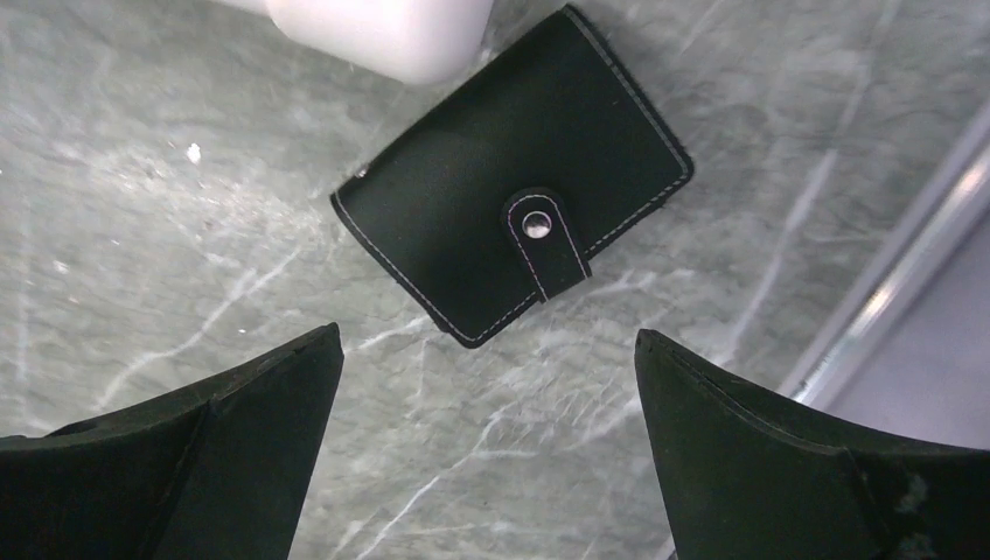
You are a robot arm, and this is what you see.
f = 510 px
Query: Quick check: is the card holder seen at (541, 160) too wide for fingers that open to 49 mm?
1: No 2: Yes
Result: 2: Yes
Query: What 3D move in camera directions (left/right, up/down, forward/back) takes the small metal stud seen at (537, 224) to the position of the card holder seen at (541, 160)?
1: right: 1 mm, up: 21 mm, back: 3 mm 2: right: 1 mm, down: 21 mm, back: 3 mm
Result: 1: right: 1 mm, up: 21 mm, back: 3 mm
